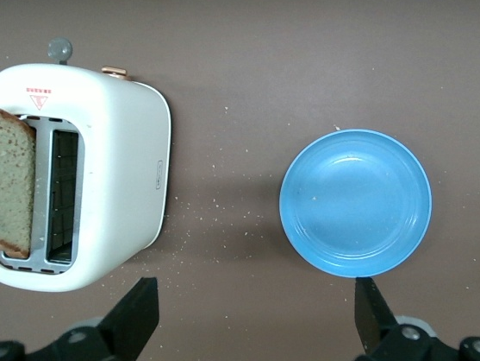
Input: Locate the slice first; is the toaster on its left or right side in the image?
Output: right
Input: If the blue plate at [355, 196] stays put, which way does the toaster go to reach it, right or left?
Output: right
Input: does moving the slice to the blue plate at [355, 196] mean bringing it closer to the camera or farther from the camera?
Output: farther
Input: Does moving the toaster to where the blue plate at [355, 196] is mean moving it farther from the camera or closer to the camera?
Output: farther
Input: To be placed on the blue plate at [355, 196], does the toaster have to go down or up in the frame?
Output: down
Input: which vertical way in the frame should the gripper move to stay clear of the slice?
Output: down
